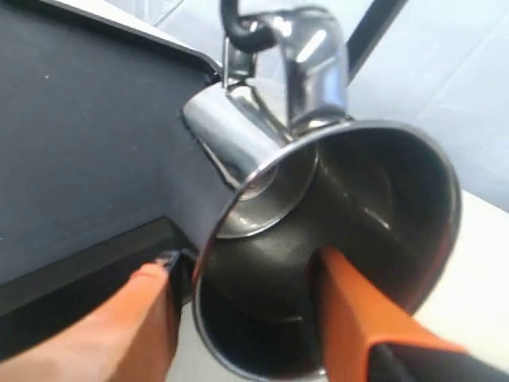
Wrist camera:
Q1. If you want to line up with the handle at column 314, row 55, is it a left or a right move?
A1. Right

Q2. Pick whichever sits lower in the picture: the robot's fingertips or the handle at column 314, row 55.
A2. The robot's fingertips

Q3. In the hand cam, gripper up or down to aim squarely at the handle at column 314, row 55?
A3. Up

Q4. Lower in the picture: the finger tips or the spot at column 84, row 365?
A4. The spot at column 84, row 365

